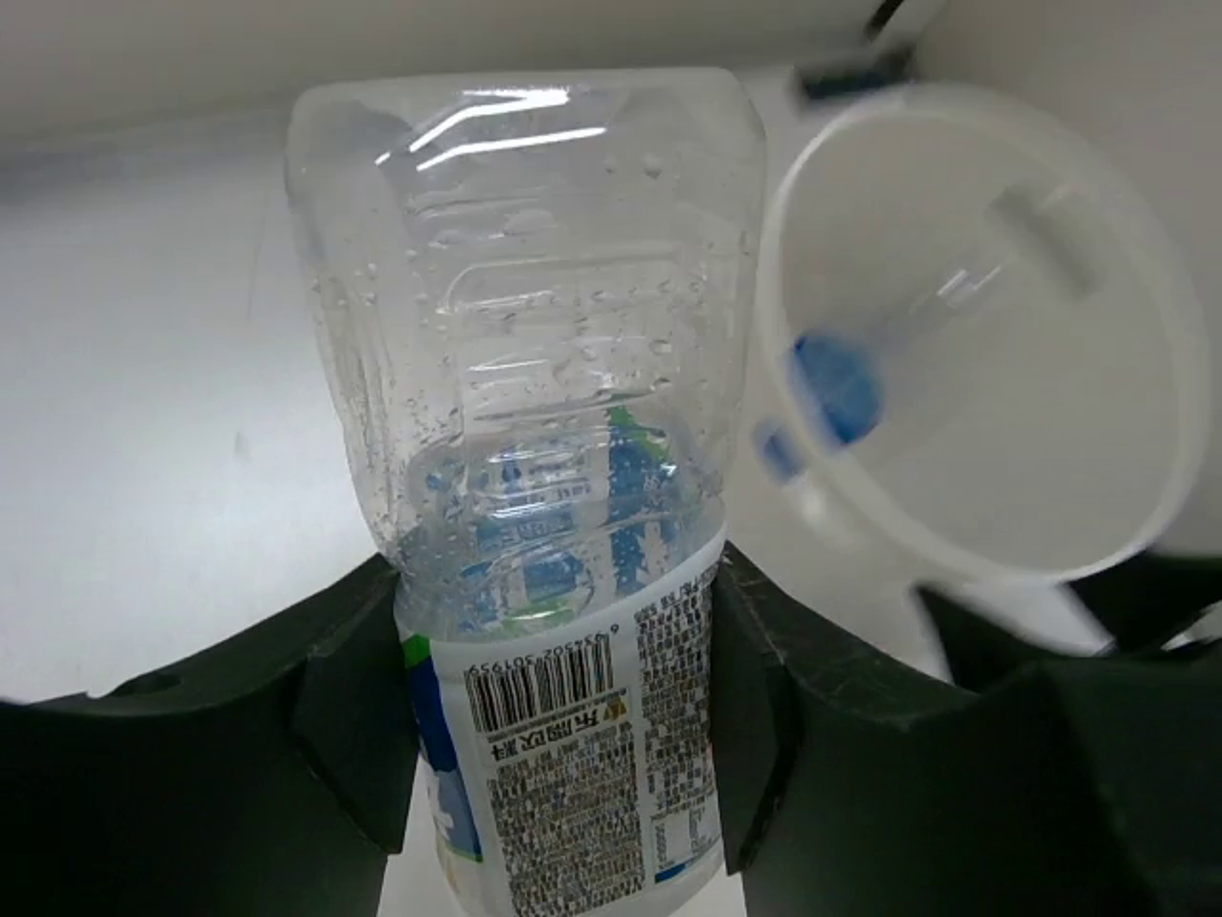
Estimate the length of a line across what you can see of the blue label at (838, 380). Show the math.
True size ≈ 6.2 cm
Edges: (813, 332), (866, 432)
Size in the image = √((866 − 813)² + (432 − 332)²) = 113 px
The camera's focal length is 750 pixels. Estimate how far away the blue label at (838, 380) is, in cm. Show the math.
Depth = focal length × true size ÷ size in the image = 750 × 6.2 ÷ 113 = 41.2 cm
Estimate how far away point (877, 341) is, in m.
0.409
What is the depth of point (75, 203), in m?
0.444
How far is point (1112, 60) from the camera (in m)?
0.557
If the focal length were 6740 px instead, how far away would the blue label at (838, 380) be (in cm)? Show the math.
Depth = focal length × true size ÷ size in the image = 6740 × 6.2 ÷ 113 = 369.8 cm
